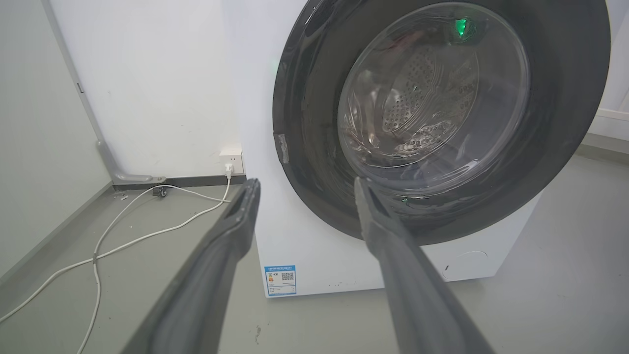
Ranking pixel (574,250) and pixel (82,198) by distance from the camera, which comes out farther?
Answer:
Pixel (82,198)
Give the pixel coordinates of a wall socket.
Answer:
(232,159)
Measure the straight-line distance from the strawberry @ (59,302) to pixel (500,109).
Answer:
No strawberry in this image
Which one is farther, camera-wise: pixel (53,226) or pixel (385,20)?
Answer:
Pixel (53,226)
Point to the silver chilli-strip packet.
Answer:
Not in this picture
